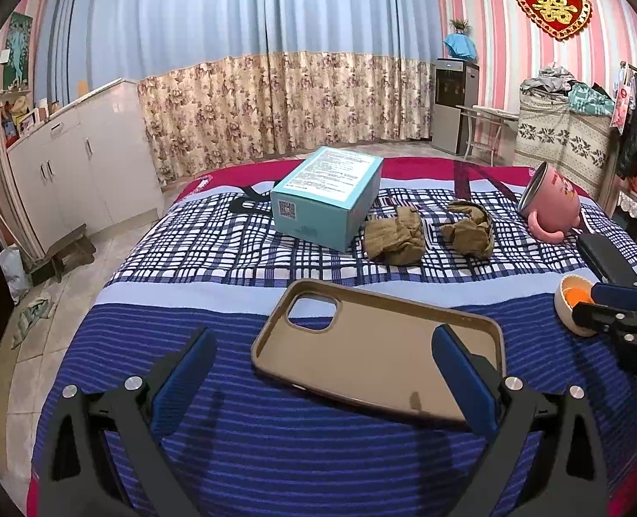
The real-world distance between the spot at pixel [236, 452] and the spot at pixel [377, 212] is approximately 24 cm.
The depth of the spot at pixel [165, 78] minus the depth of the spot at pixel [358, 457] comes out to 130 cm.
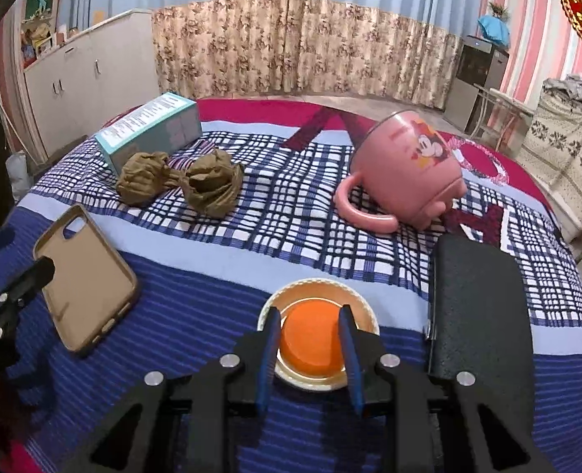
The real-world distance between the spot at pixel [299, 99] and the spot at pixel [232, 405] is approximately 228 cm.
